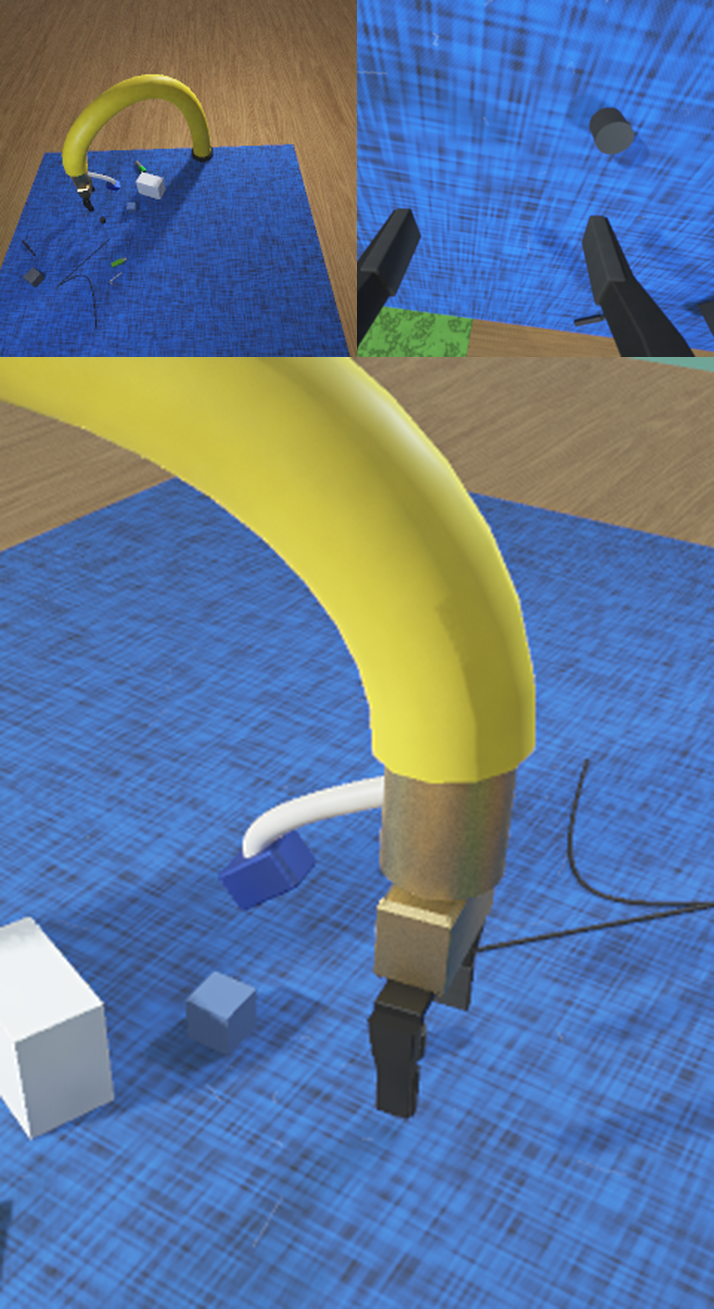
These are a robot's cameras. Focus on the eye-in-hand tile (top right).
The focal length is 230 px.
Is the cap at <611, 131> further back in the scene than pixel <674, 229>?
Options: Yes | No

No

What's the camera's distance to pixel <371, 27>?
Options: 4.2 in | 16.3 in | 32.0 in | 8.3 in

4.2 in

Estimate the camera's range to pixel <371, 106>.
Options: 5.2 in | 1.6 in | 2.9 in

5.2 in

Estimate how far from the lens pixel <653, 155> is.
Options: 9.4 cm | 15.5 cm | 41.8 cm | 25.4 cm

15.5 cm

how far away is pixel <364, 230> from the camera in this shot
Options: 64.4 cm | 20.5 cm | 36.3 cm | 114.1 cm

20.5 cm

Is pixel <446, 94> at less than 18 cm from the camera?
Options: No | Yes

Yes

